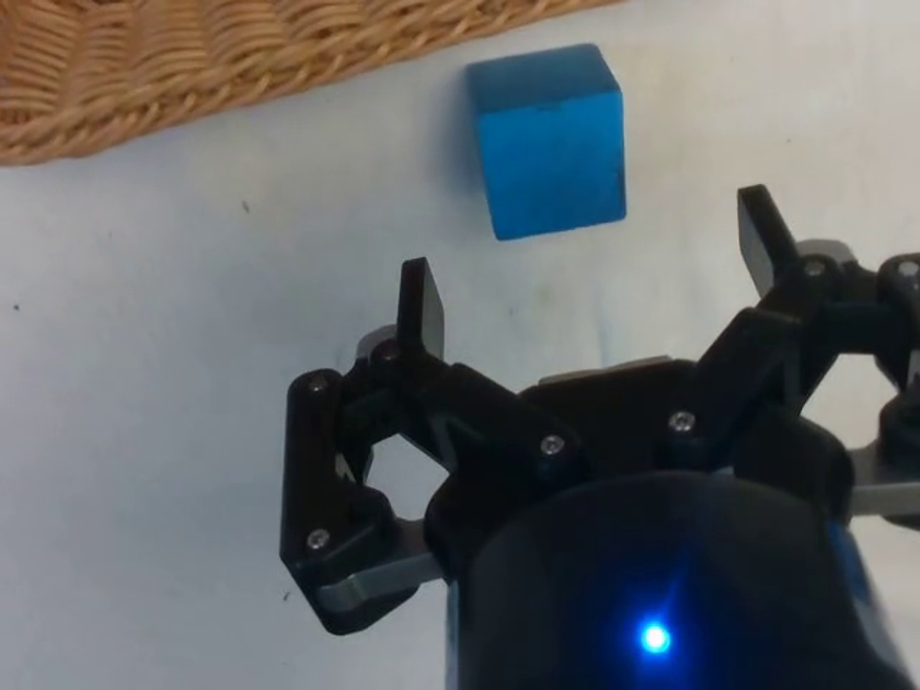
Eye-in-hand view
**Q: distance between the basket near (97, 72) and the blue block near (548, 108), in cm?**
The distance is about 14.3 centimetres.

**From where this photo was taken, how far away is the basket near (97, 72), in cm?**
Around 27.4 centimetres.

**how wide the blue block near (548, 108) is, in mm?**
Somewhere near 48 millimetres.

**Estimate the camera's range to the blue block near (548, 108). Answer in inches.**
It's 11.4 inches away.

